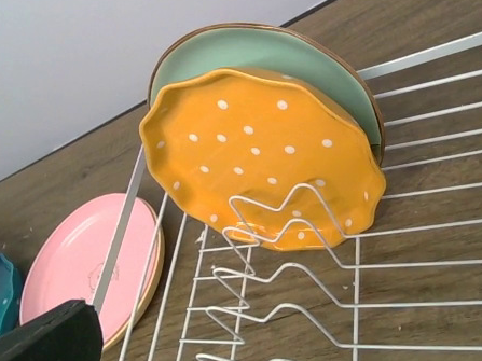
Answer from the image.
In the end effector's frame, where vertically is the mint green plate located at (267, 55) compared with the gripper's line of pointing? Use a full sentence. Measured in the wrist cam image, the mint green plate located at (267, 55)'s vertical distance from the end effector's aim line is 2.2 cm up.
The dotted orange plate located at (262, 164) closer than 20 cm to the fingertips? no
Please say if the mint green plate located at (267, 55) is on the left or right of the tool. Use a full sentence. Relative to the end effector, the mint green plate located at (267, 55) falls on the left.
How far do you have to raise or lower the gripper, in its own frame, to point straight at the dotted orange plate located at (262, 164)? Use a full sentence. For the arm to point straight at the dotted orange plate located at (262, 164), its up/down shift in the gripper's frame is 6.6 cm down.
